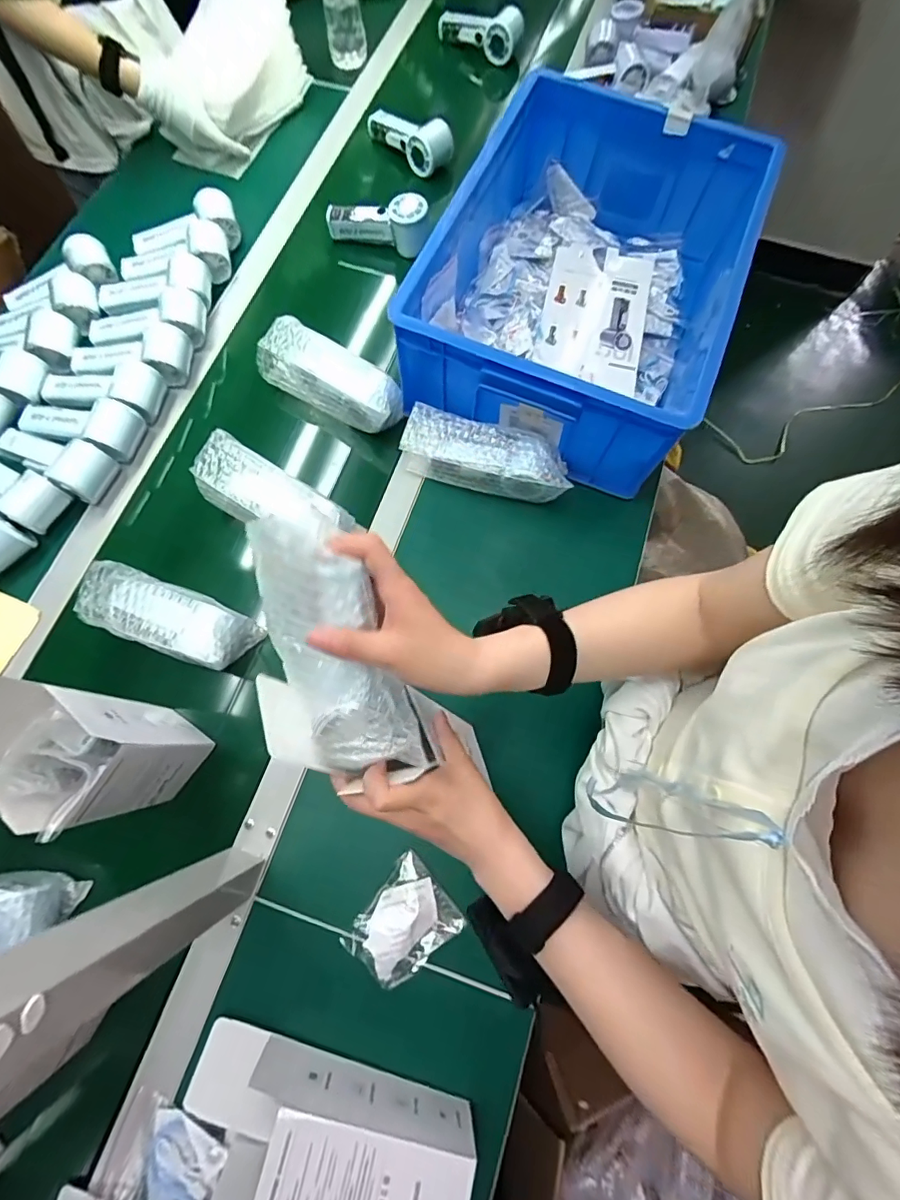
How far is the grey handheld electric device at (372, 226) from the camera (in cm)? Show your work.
Opposite edges: (330, 237), (430, 220)
Actual span ≈ 15.5 cm
Span in the image = sqrt((430 - 330)^2 + (237 - 220)^2) = 101 px
Focal length ≈ 480 px
Depth = focal length * actual span / span in the image = 480 * 15.5 / 101 = 73.7 cm
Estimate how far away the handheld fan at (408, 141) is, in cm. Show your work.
Opposite edges: (376, 109), (446, 167)
Actual span ≈ 14.8 cm
Span in the image = sqrt((446 - 376)^2 + (167 - 109)^2) = 91 px
Depth = focal length * actual span / span in the image = 480 * 14.8 / 91 = 78.1 cm
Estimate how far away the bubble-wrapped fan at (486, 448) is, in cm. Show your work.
Opposite edges: (400, 441), (572, 485)
Actual span ≈ 22.4 cm
Span in the image = sqrt((572 - 400)^2 + (485 - 441)^2) = 178 px
Depth = focal length * actual span / span in the image = 480 * 22.4 / 178 = 60.4 cm
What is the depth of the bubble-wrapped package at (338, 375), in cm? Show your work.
Opposite edges: (261, 337), (400, 420)
Actual span ≈ 21.4 cm
Span in the image = sqrt((400 - 261)^2 + (420 - 337)^2) = 162 px
Depth = focal length * actual span / span in the image = 480 * 21.4 / 162 = 63.4 cm
